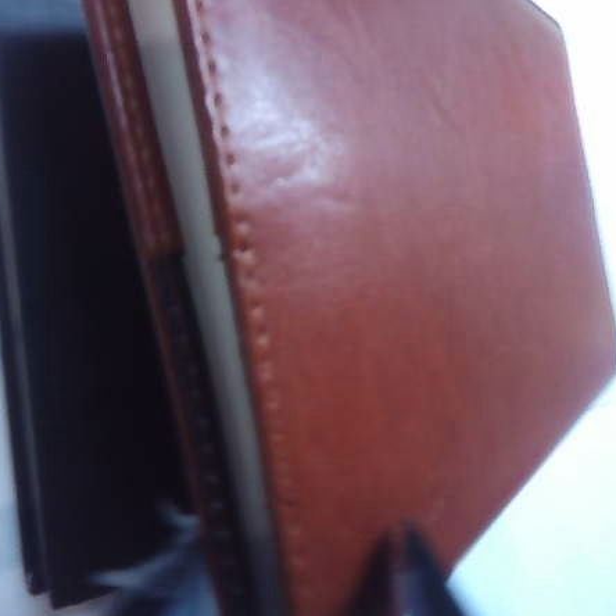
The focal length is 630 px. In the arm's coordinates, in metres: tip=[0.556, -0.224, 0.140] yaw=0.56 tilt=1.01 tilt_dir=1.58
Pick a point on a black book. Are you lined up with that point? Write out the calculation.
Black book: pixel (63, 343)
Going straight down, the gripper lands at: (305, 541)
Offset right in the image ~ -0.019 m
Offset up in the image ~ 0.038 m
Image right, in the arm's axes = (cos(yaw), sin(yaw)) = (cos(0.56), sin(0.56)) = (0.847, 0.531)
Image up, in the arm's axes = (-sin(yaw), cos(yaw)) = (-0.531, 0.847)
Move = offset right * image right + offset up * image up = -0.019 * (0.847, 0.531) + 0.038 * (-0.531, 0.847) = (-0.036, 0.022) m
Goal = tip + move = (0.556, -0.224) + (-0.036, 0.022) = (0.520, -0.202) m
Distance to move = sqrt((-0.036)**2 + 0.022**2) = 0.042 m
Lined up (within 0.02 m)? 0.042 >= 0.02, so no
